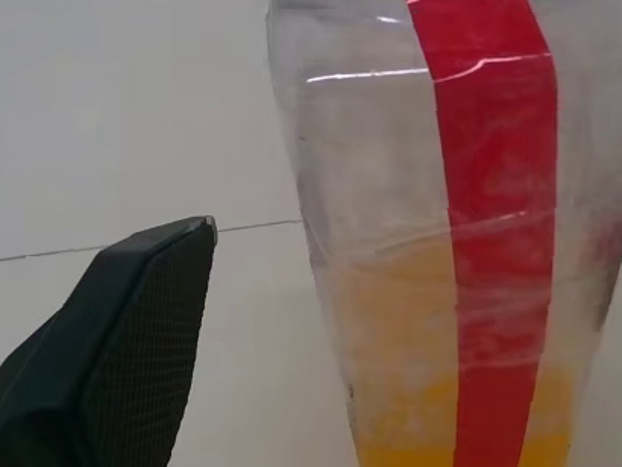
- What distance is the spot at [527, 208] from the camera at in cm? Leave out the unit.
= 7.4
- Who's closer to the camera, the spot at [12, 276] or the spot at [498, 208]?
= spot at [498, 208]
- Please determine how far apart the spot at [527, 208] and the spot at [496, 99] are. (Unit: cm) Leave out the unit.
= 1.4
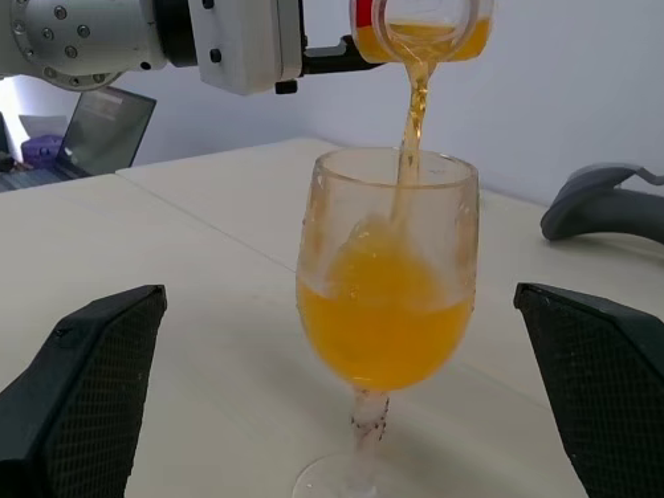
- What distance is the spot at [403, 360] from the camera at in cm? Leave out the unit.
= 18.6
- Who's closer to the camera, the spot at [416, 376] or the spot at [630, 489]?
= spot at [630, 489]
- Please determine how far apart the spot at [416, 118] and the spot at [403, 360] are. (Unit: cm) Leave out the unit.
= 9.1
